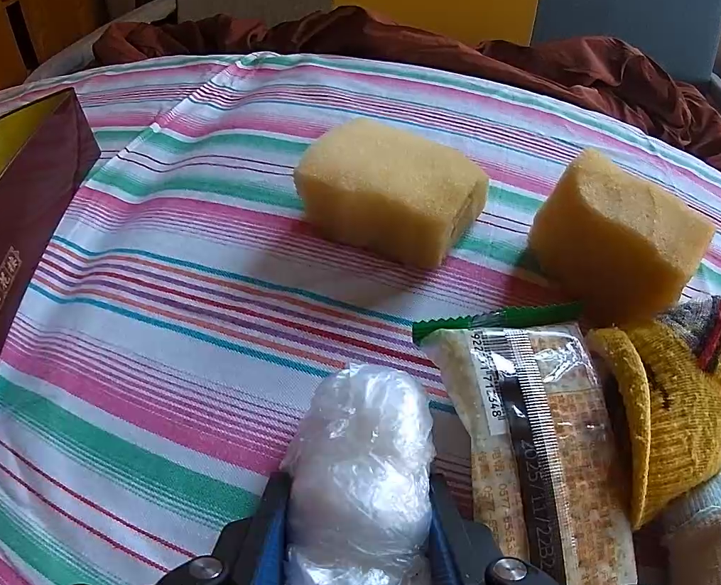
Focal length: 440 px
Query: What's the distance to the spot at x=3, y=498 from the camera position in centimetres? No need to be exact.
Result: 11 centimeters
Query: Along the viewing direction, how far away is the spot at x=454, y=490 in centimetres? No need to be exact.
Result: 12 centimeters
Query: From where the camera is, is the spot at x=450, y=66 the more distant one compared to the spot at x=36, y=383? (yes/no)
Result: yes
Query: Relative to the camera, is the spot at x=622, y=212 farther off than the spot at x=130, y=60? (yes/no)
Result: no
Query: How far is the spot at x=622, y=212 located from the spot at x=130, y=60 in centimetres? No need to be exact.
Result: 53 centimeters
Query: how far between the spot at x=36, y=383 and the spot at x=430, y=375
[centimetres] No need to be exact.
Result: 15 centimeters
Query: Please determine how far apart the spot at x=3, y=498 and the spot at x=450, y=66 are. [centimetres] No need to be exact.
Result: 40 centimeters
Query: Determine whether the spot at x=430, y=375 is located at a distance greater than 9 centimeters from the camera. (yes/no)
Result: yes
